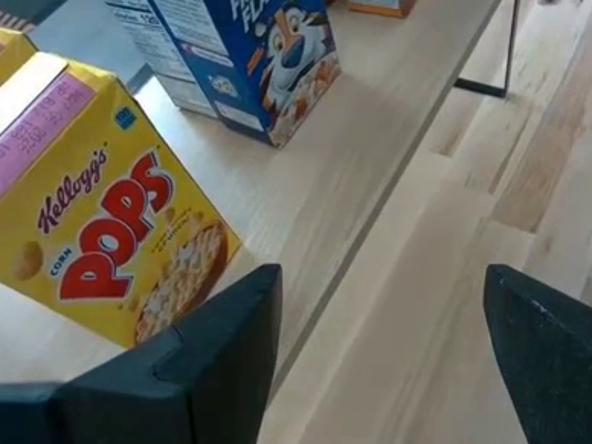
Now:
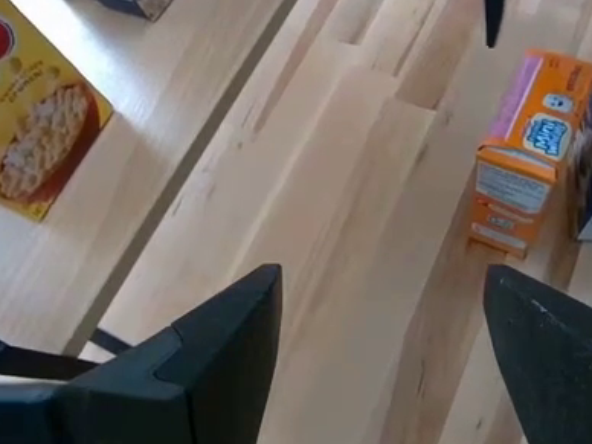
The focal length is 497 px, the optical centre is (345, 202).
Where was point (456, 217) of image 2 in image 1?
hidden
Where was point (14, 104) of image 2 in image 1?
[162, 253]
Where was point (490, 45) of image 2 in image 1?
moved
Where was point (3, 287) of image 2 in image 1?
hidden
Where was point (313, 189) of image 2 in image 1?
[406, 310]
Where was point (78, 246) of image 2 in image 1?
hidden
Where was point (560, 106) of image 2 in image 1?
out of view
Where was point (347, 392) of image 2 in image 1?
out of view
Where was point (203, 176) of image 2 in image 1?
hidden
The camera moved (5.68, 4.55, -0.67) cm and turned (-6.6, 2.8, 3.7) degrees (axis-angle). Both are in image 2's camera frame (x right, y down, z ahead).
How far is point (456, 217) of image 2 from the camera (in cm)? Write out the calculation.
Same point in image 1: hidden, so can't triangulate
Depth by eye ~ 36.3 cm
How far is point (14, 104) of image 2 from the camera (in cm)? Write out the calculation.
Same point in image 1: (162, 253)
Lens distortion: small
Without the rotation = (162, 253) rotated by (6.6, -2.8, -3.7) degrees = (137, 209)
Shift in x = 137 - 14 = 123 px
Pixels from centre = 137 - 345 = -208 px
Depth = (focal length * move right - pixels from centre * move ahead) / shift = (497 * 5.68 - (-208) * (-0.67)) / 123 = (2822.96 - 139.36) / 123 = 2683.6 / 123 = 21.8 cm
